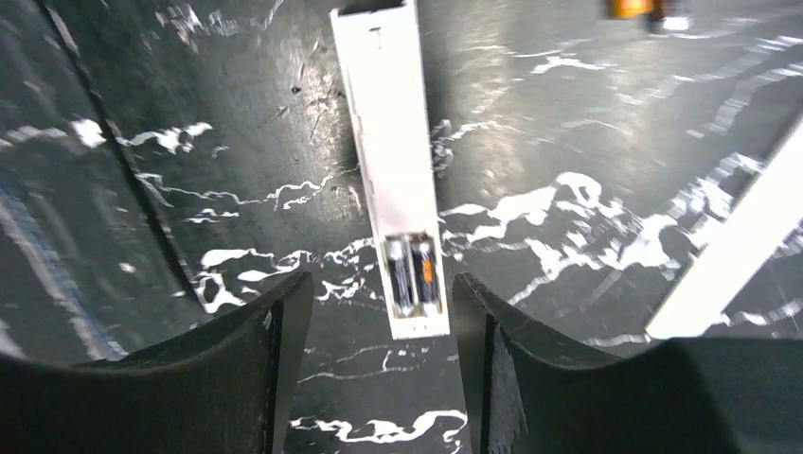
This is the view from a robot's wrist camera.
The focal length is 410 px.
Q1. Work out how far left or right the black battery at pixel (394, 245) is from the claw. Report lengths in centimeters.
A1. right 0.5 cm

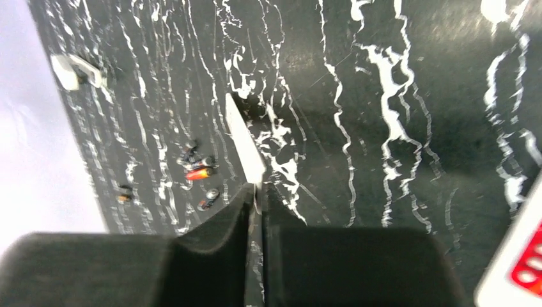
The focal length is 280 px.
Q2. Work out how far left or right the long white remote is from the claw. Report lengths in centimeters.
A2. right 14.0 cm

